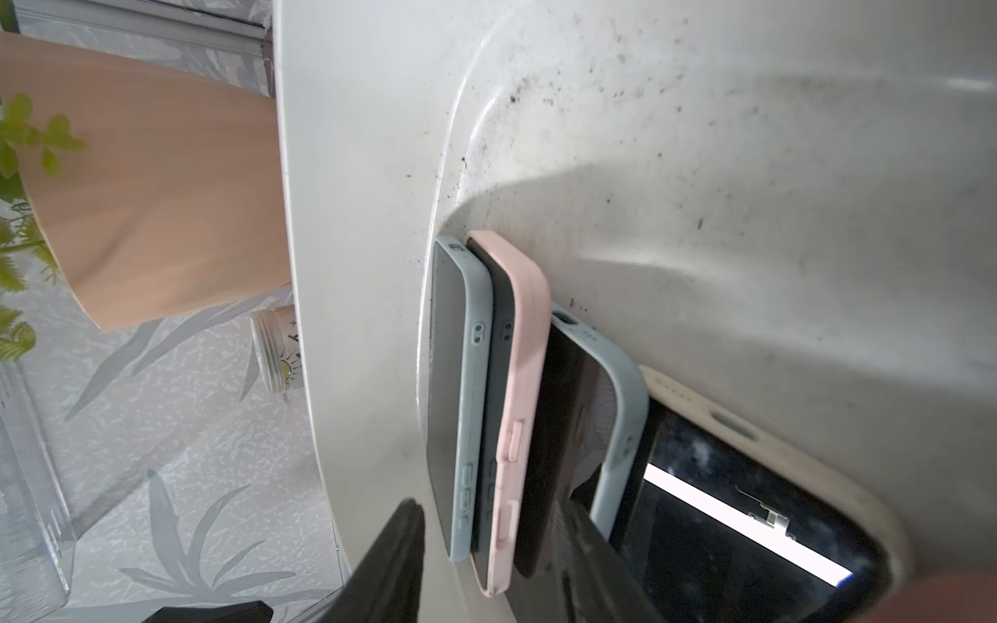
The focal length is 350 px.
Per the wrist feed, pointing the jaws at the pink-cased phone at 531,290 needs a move up.
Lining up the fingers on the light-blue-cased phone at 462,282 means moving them 1.0 cm to the left and 4.0 cm up.
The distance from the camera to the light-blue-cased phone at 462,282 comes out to 12.9 cm.
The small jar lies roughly 32.9 cm from the fingertips.
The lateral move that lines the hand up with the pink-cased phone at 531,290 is 1.3 cm to the right.
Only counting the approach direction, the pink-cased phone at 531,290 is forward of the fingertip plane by 3.9 cm.
